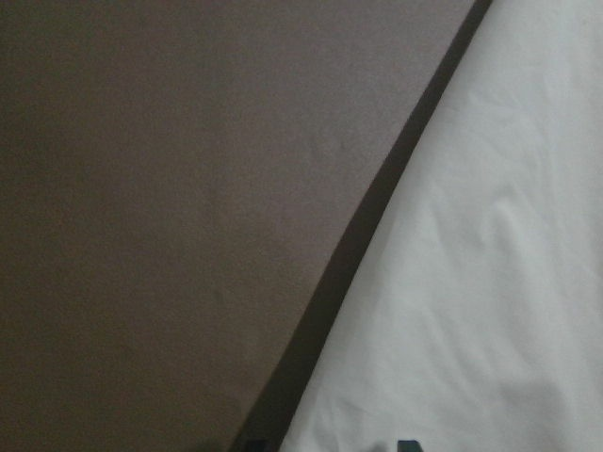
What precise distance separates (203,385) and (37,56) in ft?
0.404

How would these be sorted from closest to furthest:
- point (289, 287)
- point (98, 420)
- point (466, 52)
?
point (98, 420), point (289, 287), point (466, 52)

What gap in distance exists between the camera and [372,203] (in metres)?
0.187

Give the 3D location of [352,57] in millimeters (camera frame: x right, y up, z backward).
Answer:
(22, 73, -186)

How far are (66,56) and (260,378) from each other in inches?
5.12

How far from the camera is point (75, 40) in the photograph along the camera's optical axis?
0.144 m

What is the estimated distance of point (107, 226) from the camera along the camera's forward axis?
0.479 feet

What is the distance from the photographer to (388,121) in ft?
0.631

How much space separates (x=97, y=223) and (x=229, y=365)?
0.068 meters

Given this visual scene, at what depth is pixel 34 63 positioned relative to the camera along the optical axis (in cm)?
13.9

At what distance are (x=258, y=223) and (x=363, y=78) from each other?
3.09 inches

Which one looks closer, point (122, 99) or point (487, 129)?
point (122, 99)

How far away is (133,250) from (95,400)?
0.165 feet

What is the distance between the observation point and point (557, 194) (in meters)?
0.230

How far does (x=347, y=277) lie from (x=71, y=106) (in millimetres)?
118

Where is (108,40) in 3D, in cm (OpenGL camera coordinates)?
(-6.5, 6.3, -14.8)

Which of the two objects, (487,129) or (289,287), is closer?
(289,287)

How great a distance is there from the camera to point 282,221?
171 millimetres

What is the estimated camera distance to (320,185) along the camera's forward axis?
178 millimetres

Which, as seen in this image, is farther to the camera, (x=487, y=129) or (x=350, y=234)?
(x=487, y=129)

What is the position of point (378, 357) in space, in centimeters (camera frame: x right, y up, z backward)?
(3.1, -5.2, -17.5)

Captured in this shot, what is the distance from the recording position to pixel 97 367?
0.470 feet

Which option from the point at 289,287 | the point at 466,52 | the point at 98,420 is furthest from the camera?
the point at 466,52
